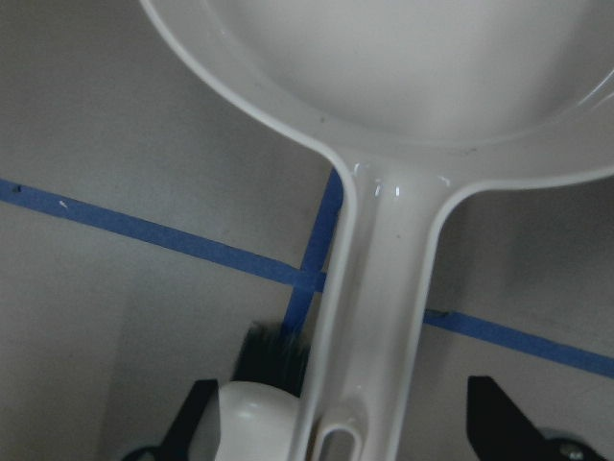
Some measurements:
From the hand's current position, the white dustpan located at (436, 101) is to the right.
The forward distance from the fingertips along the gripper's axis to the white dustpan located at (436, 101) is 4.3 cm.
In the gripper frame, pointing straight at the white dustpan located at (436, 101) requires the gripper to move up.
